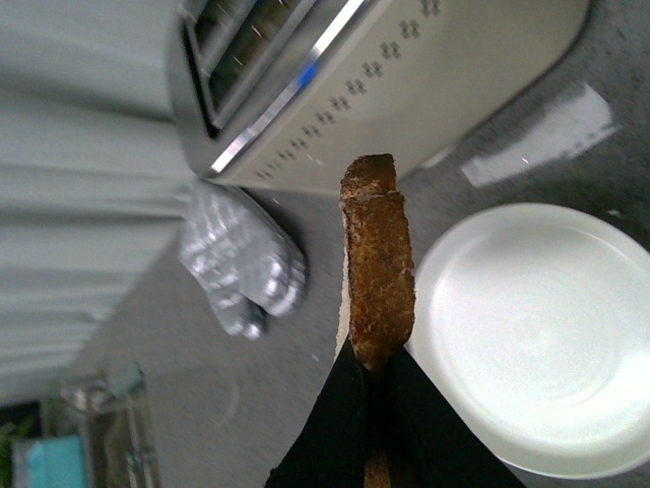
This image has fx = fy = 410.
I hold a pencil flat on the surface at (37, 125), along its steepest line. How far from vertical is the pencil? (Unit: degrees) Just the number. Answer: 3
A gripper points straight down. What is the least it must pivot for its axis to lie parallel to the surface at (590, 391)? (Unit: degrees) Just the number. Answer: 89
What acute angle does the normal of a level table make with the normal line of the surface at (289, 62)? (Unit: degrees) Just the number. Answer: 5
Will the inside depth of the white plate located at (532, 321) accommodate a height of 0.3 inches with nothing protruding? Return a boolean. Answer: True
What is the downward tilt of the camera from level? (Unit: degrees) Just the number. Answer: 43
